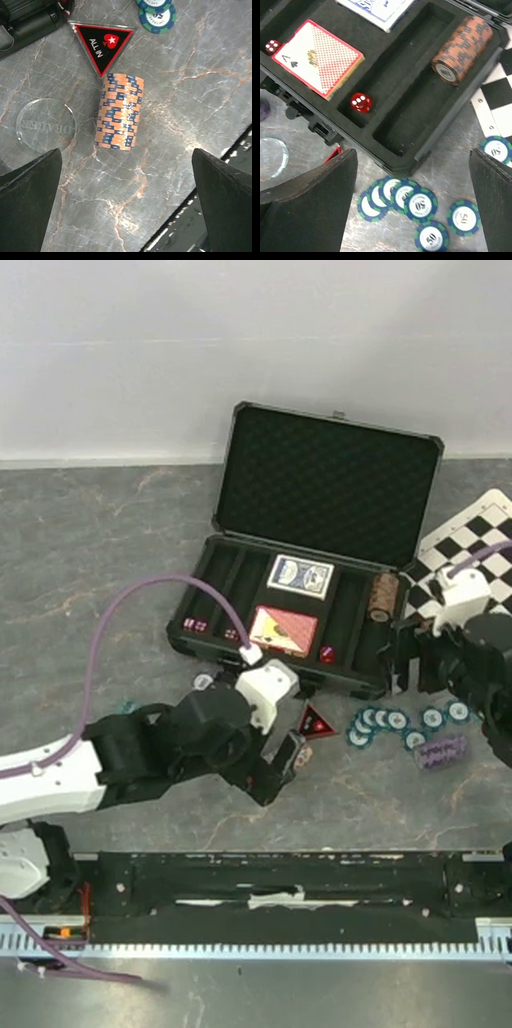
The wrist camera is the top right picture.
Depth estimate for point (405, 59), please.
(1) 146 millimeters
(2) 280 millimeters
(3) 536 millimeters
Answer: 2
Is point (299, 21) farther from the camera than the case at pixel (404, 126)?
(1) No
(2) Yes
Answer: 2
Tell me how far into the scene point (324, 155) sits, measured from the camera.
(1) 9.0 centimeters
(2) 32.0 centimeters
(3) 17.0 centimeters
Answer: 2
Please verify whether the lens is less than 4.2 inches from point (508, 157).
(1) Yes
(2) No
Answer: 2
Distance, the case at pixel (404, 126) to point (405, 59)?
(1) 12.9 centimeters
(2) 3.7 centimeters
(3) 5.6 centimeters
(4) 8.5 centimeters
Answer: 4
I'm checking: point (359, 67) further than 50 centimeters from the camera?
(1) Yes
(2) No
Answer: 2
